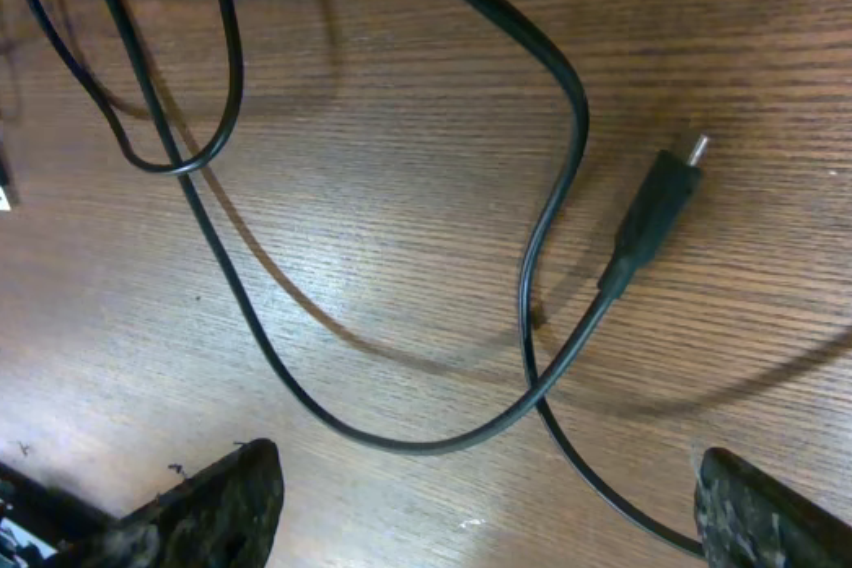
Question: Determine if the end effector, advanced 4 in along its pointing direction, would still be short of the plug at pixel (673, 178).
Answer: No.

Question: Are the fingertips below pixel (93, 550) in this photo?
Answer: No.

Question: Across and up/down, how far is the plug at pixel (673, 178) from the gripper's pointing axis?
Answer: Right by 1.5 in, up by 1.7 in.

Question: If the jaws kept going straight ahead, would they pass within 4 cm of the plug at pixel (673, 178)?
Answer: No.

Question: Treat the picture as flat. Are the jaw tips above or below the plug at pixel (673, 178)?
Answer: Below.

